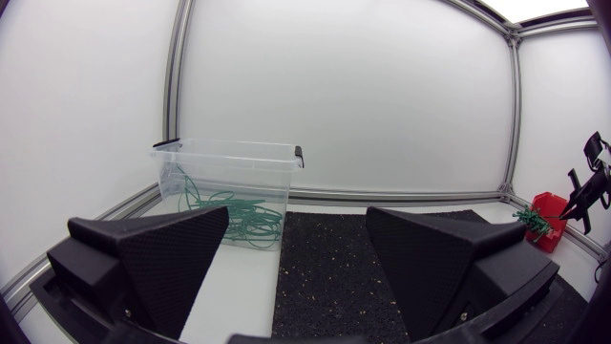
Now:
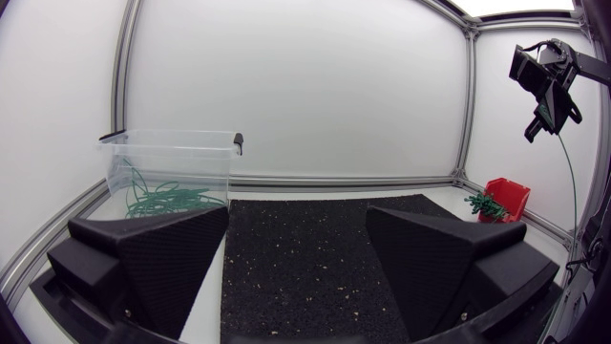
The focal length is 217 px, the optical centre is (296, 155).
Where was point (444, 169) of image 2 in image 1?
[492, 184]
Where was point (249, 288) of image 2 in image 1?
[303, 299]
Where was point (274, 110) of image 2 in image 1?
[329, 123]
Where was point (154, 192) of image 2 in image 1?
[207, 201]
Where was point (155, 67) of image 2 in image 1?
[208, 78]
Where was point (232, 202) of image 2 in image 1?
[287, 214]
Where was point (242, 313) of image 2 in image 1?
[295, 325]
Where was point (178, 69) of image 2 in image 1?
[232, 80]
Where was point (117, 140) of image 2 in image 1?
[170, 148]
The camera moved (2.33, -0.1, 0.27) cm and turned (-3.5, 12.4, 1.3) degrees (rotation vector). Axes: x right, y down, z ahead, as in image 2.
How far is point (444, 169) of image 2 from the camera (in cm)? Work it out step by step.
Match in image 1: (492, 184)
Lens distortion: too large to triangulate
Depth by eye ~ 82.4 cm
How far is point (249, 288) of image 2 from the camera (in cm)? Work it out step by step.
Match in image 1: (303, 299)
Lens distortion: too large to triangulate
Depth by eye ~ 24.8 cm
